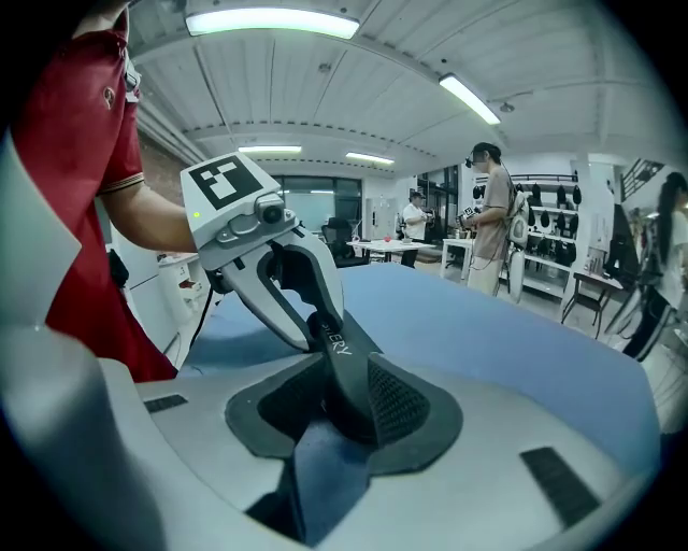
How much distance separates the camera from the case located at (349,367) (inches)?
4.0 inches.
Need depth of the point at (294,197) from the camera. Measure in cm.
464.9 centimeters.
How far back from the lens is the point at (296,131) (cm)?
239.6 centimeters.
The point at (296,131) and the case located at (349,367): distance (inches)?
145.9 inches.
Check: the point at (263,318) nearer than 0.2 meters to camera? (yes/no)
Yes.
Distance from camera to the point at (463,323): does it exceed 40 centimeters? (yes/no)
No.
